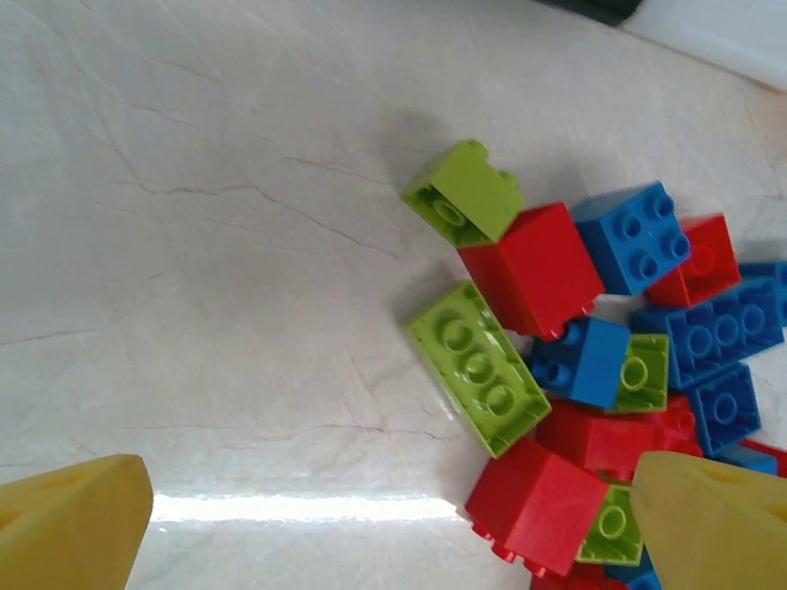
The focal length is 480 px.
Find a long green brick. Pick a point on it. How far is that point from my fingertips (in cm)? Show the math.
Where the fingertips would meet: pixel (390, 479), depth ≈ 9.3 cm
Long green brick: pixel (477, 366), depth ≈ 18.9 cm
Forward = object depth - fingertip depth = 18.9 - 9.3 = 9.6 cm
Right of the fingertips ≈ 3.5 cm
Down from the fingertips ≈ -0.8 cm
Straight-line distance = √(forward² + right² + down²) = √(9.6² + 3.5² + (-0.8)²) = 10.2 cm
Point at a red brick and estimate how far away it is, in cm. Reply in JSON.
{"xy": [535, 504], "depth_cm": 17.4}
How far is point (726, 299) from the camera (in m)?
0.212
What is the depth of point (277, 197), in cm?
17.3
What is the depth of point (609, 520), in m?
0.198
